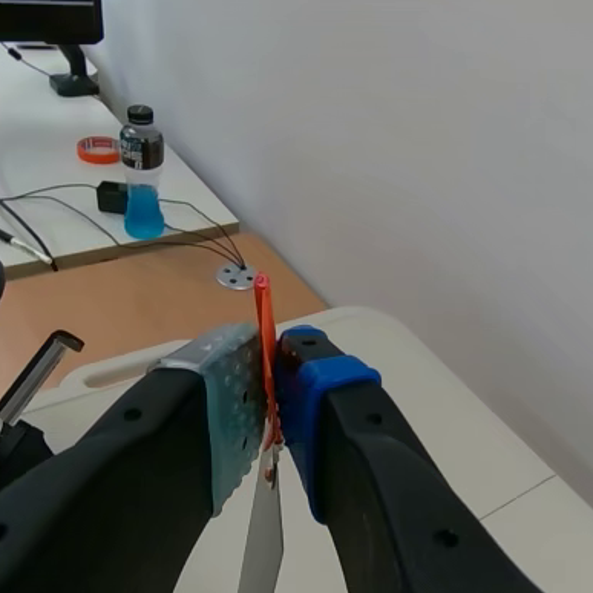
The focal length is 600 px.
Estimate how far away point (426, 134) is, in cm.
73.8
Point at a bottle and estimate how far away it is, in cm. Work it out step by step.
Pixel: (141, 140)
Opposite edges: (141, 106), (141, 238)
Size in pixels = 238 - 106 = 132 px
True size ~ 22.1 cm
Distance = focal length * true size / size in pixels = 600 * 22.1 / 132 = 100.5 cm
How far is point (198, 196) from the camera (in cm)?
116.8
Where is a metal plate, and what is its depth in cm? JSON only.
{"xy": [236, 278], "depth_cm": 101.2}
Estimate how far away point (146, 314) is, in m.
0.91
